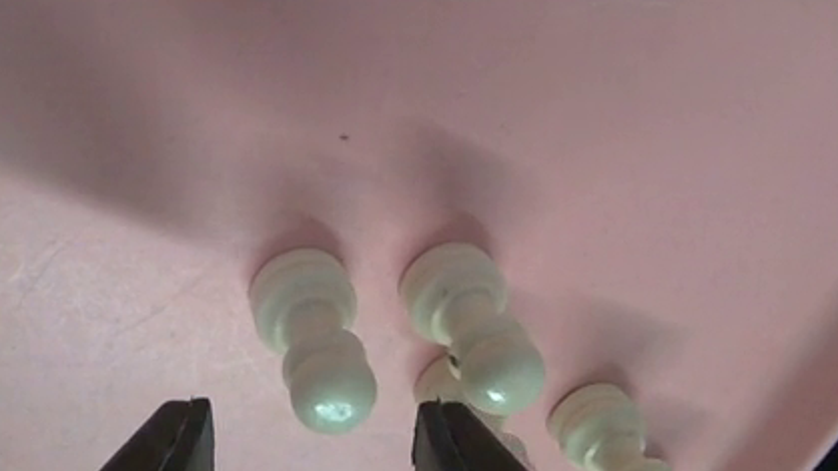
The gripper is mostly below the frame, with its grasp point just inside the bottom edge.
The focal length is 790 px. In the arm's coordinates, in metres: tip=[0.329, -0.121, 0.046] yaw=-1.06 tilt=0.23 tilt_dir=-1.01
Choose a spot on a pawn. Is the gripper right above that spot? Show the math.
Pawn: at (303, 293)
Going straight down, the gripper lands at: (297, 387)
Gap right in the image ≈ 0.003 m
Gap up in the image ≈ 0.006 m
Image right, in the arm's axes = (cos(yaw), sin(yaw)) = (cos(-1.06), sin(-1.06)) = (0.489, -0.872)
Image up, in the arm's axes = (-sin(yaw), cos(yaw)) = (0.872, 0.489)
Move = gap right × image right + gap up × image up = 0.003 × (0.489, -0.872) + 0.006 × (0.872, 0.489) = (0.007, 0.000) m
New position = tip + move = (0.329, -0.121) + (0.007, 0.000) = (0.336, -0.121) m
Length of the move = √(0.007² + 0.000²) = 0.007 m
Lined up (within 0.02 m)? 0.007 < 0.02, so yes
